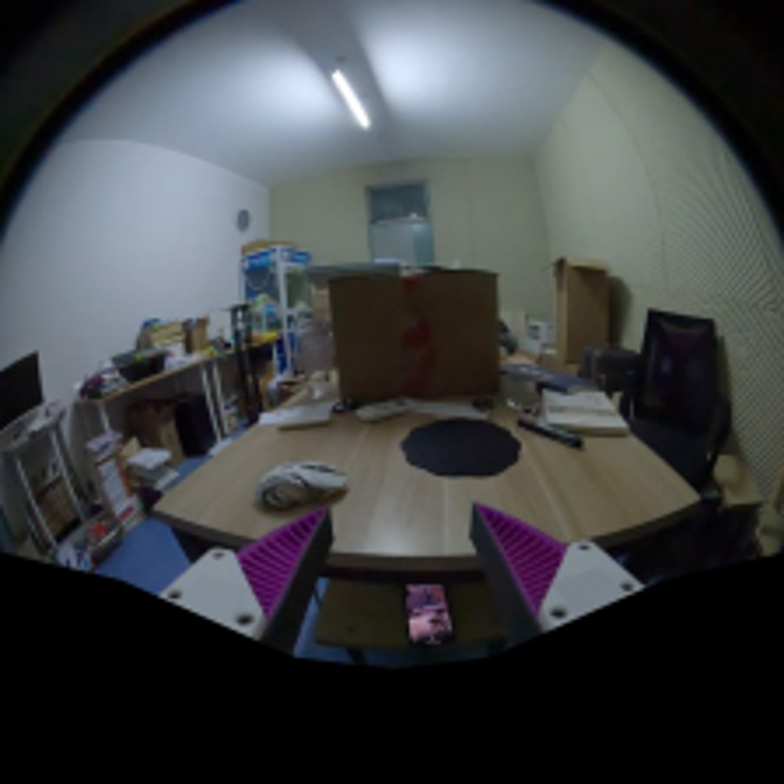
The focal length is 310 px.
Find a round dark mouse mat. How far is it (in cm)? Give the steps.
Pixel: (460, 446)
Endpoints: (404, 448), (519, 448)
Span in pixels = 519 − 404 = 115 px
Real span ≈ 19.4 cm
Distance = focal length × real span ÷ span in pixels = 310 × 19.4 ÷ 115 = 52.3 cm
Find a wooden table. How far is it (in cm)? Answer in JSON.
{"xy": [386, 526], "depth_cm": 32.0}
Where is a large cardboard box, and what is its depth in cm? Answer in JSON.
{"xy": [414, 334], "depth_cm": 72.6}
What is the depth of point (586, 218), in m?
2.068
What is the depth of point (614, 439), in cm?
44.0
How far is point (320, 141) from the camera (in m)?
2.653
